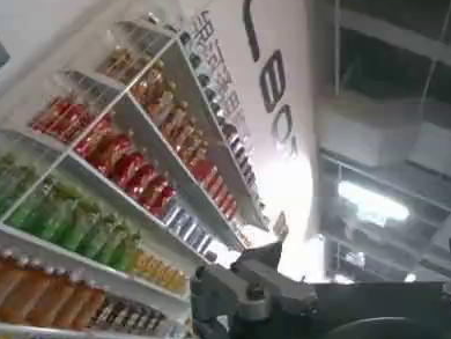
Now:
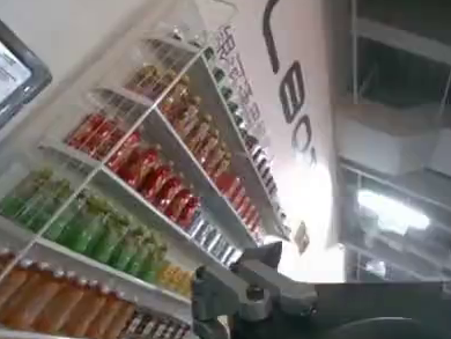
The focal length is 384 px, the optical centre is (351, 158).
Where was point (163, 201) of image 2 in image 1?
[136, 189]
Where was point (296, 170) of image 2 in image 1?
[276, 160]
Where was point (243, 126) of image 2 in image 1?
[221, 114]
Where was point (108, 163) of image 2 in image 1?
[76, 149]
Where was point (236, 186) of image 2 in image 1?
[213, 175]
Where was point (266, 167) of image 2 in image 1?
[244, 156]
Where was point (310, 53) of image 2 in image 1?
[292, 43]
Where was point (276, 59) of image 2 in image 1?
[257, 47]
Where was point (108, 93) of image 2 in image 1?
[76, 75]
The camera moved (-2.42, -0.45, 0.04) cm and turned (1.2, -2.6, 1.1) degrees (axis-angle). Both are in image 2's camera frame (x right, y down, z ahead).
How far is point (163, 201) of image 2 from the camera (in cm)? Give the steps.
Match in image 1: (136, 189)
Lens distortion: small
Without the rotation = (136, 189) rotated by (-1.2, 2.6, -1.1) degrees = (159, 200)
Shift in x = 159 - 163 = -4 px, too small to triangulate
Estimated depth ~ 198.3 cm
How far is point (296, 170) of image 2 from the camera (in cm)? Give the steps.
Match in image 1: (276, 160)
Lens distortion: small
Without the rotation = (276, 160) rotated by (-1.2, 2.6, -1.1) degrees = (294, 169)
Shift in x = 294 - 296 = -2 px, too small to triangulate
Estimated depth ~ 478.0 cm
